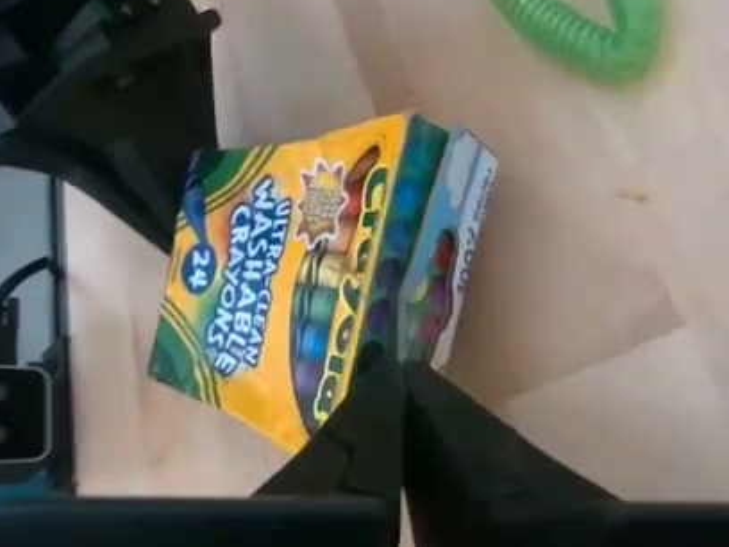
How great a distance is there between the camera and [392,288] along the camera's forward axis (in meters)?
0.113

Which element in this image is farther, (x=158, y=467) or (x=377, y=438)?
(x=158, y=467)

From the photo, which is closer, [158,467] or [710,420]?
[710,420]

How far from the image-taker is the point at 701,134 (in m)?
0.106

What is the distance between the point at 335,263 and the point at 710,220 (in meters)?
0.070

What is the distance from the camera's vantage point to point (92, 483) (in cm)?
23.2

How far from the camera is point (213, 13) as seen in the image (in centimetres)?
17.3

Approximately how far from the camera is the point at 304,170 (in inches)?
5.26

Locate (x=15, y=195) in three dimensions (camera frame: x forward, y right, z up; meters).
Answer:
(0.351, -0.216, 0.048)

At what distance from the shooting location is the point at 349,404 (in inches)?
3.29

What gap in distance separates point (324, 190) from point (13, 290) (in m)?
0.252

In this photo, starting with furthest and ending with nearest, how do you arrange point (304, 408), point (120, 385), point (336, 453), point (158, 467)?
point (120, 385) → point (158, 467) → point (304, 408) → point (336, 453)

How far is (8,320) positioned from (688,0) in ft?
0.946

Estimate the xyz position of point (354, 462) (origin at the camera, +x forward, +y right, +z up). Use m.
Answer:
(0.066, -0.001, -0.022)

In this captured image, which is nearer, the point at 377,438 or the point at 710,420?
the point at 377,438

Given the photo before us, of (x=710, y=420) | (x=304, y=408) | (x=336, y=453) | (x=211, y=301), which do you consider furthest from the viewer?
(x=211, y=301)

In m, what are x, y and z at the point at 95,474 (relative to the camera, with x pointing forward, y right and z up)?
(0.230, -0.109, -0.082)

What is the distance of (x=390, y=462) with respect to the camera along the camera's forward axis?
67 millimetres

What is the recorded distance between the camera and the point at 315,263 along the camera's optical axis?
0.125m

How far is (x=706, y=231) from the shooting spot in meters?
0.102

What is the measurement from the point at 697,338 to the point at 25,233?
0.339 m

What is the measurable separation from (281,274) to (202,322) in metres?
0.033

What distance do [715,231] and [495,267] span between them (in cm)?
4.2
